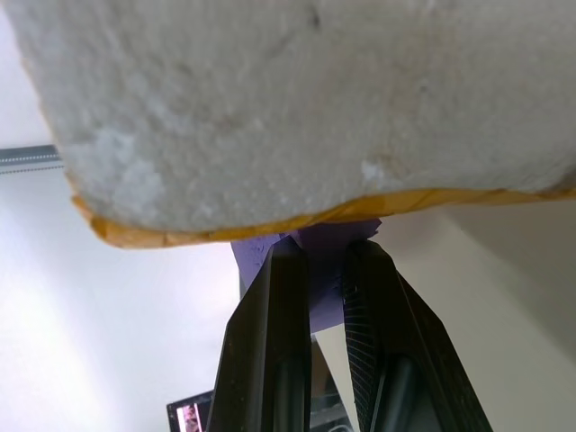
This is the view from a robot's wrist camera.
Prompt: Does the gap between the lens and the point at (373,93) exceed 90 millimetres?
Response: Nope.

Prompt: How far from the point at (111,177) is the point at (236,347) (millimeters)? Use a full sentence.
Response: The estimated distance from the point at (111,177) to the point at (236,347) is 40 millimetres.

Prompt: Find the distance between the point at (375,301) and the point at (373,93). Report lengths in millimeters. Use a full sentence.
Response: The Euclidean distance from the point at (375,301) to the point at (373,93) measures 39 millimetres.

Prompt: Any idea how far the point at (245,114) is from the point at (359,295) (millimeters)? Use a full sentence.
Response: The distance separating the point at (245,114) and the point at (359,295) is roughly 42 millimetres.

